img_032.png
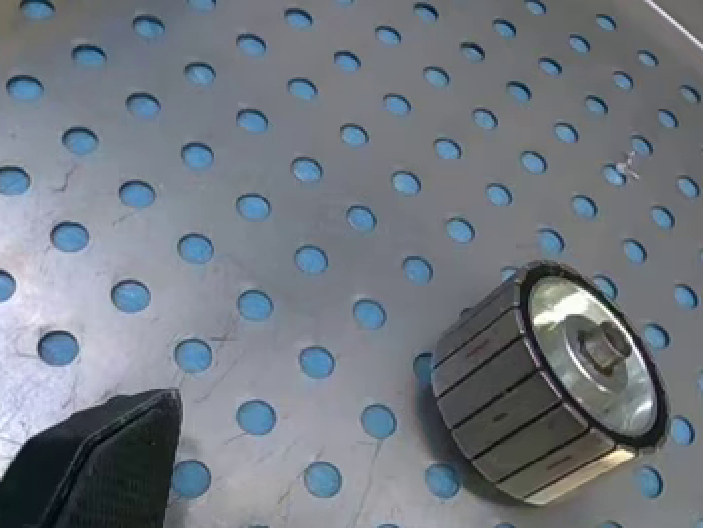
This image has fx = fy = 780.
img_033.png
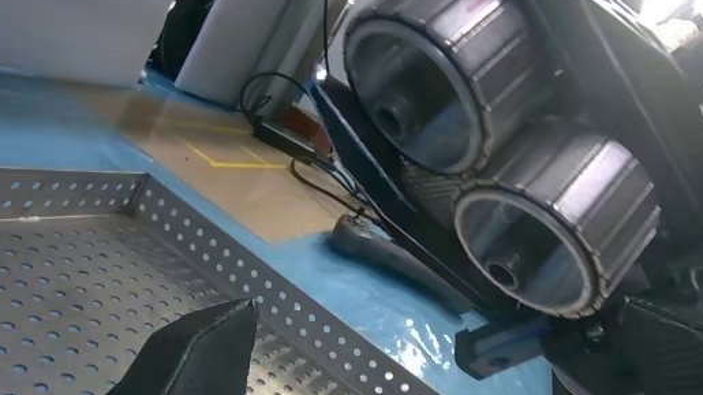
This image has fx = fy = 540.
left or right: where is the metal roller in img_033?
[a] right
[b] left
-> [a] right
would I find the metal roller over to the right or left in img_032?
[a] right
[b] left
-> [a] right
